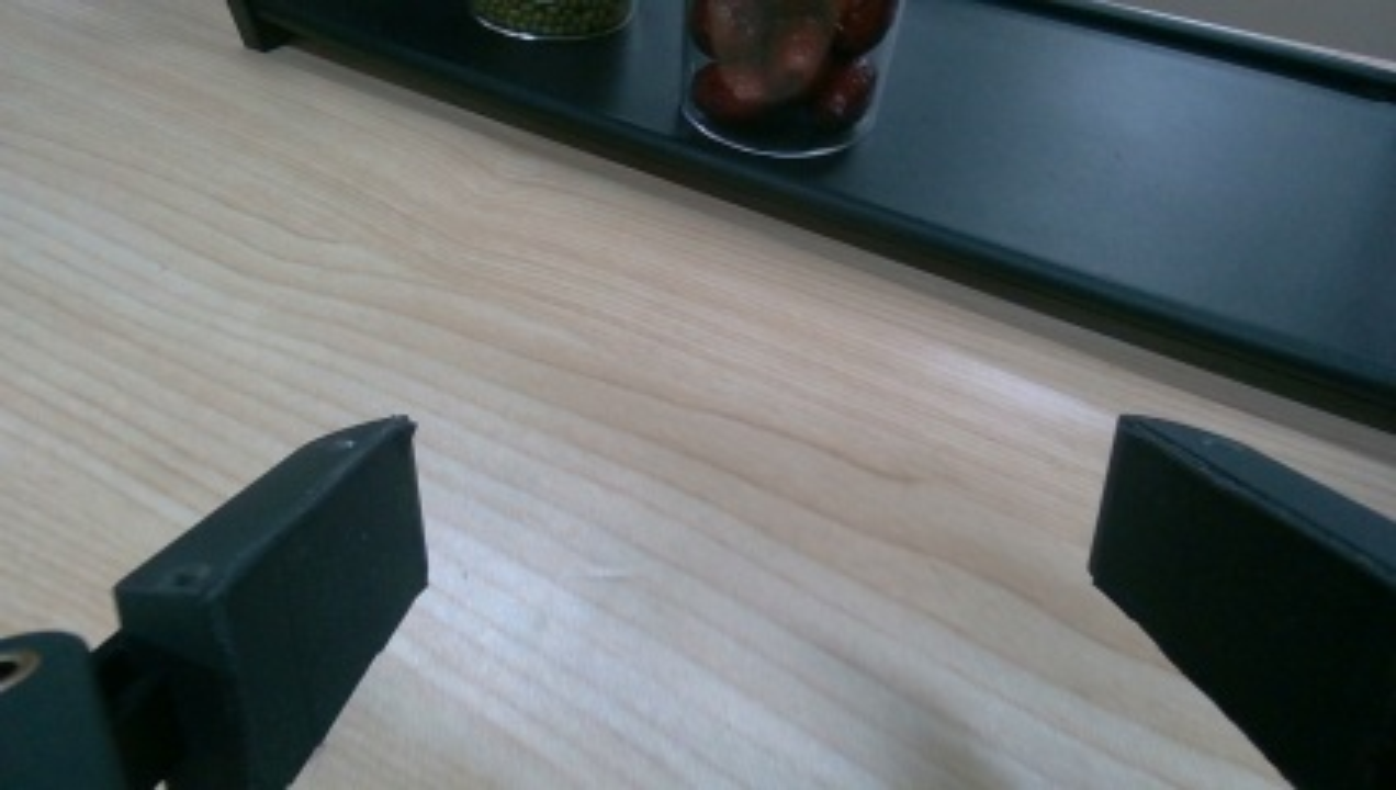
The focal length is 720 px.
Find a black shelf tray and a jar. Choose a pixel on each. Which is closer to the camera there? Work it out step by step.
Black shelf tray: pixel (1121, 162), depth ≈ 22.5 cm
Jar: pixel (788, 57), depth ≈ 20.1 cm
Compare the depths: 20.1 < 22.5
Closer: jar
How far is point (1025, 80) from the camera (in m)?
0.26
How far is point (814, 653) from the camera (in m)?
0.12
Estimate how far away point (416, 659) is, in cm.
11.8
